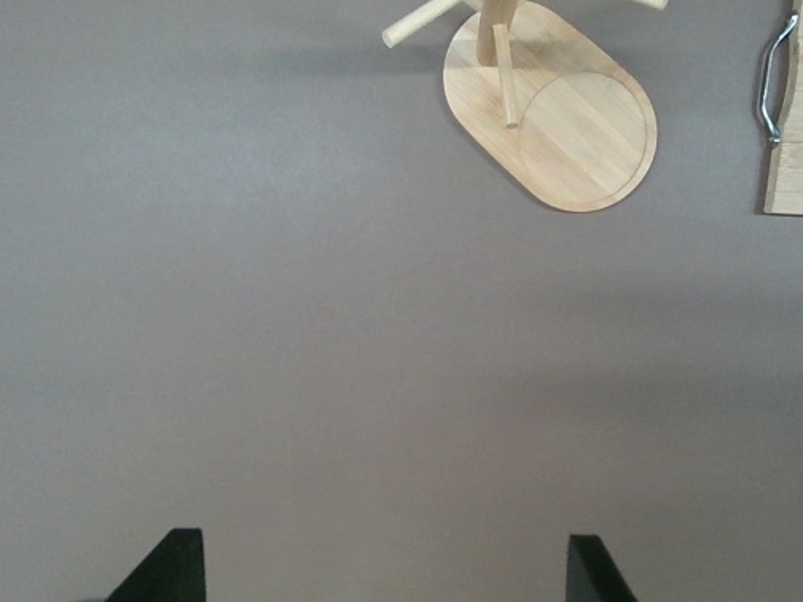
Input: Under 6 inches from my fingertips to the post @ column 501, row 2?
Output: No.
